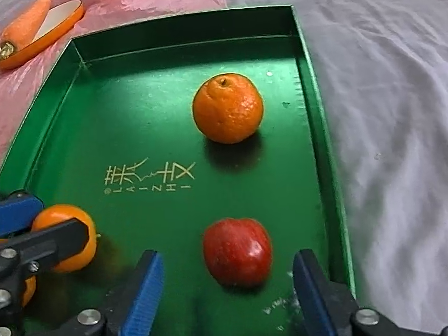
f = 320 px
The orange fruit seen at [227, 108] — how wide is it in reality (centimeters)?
4.1
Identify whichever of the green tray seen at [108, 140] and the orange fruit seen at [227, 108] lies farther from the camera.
green tray
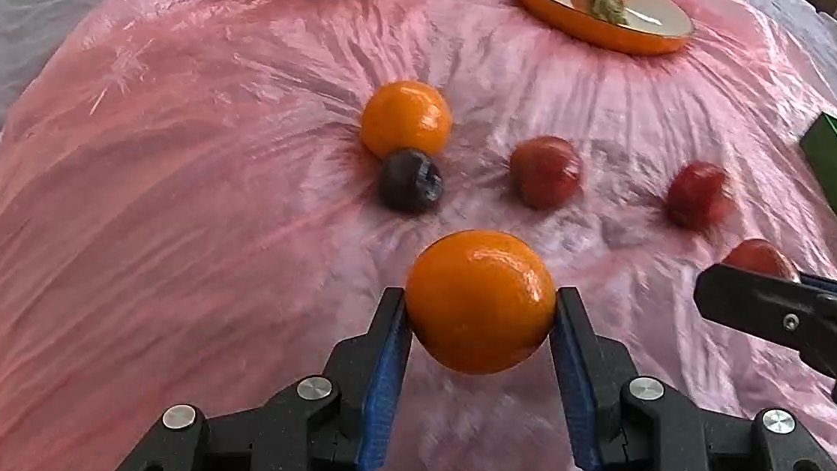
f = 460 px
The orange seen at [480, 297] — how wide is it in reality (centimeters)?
3.5
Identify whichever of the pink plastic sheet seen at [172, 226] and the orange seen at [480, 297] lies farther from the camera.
pink plastic sheet
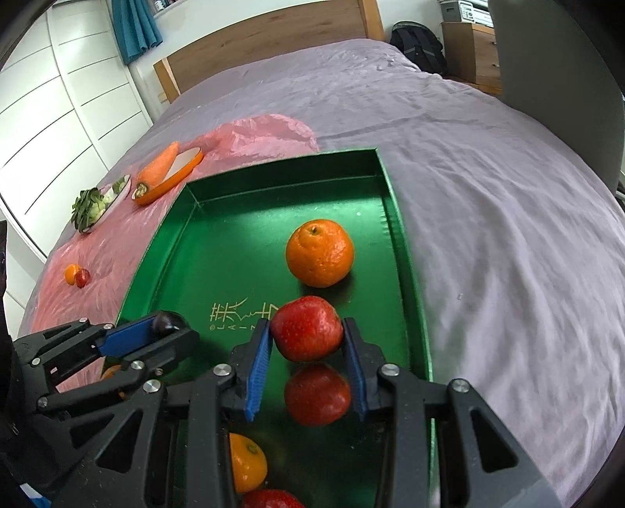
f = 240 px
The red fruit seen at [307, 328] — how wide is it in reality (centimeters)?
3.1
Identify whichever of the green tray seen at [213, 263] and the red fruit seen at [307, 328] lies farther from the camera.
green tray
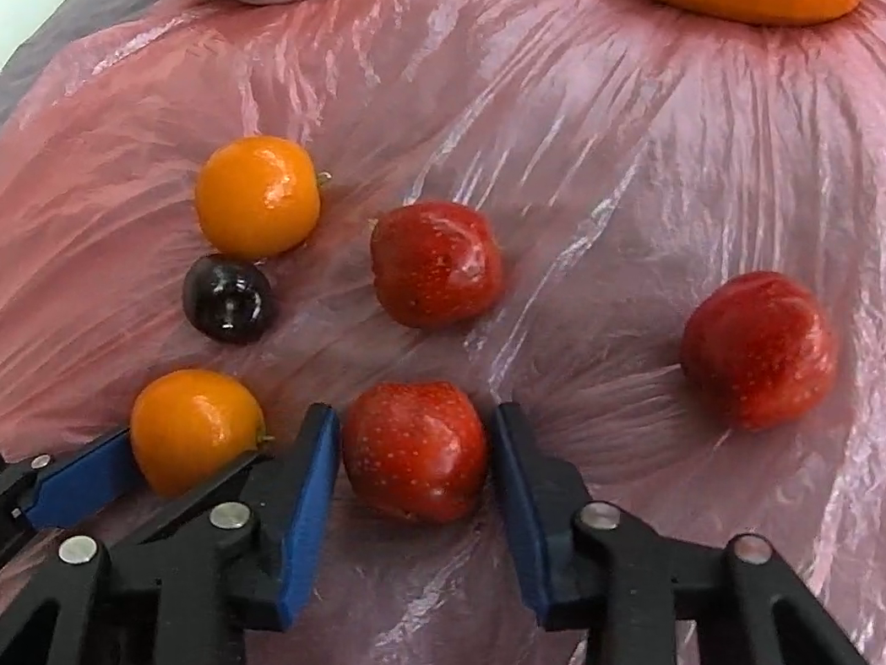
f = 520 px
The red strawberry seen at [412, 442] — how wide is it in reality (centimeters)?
3.0
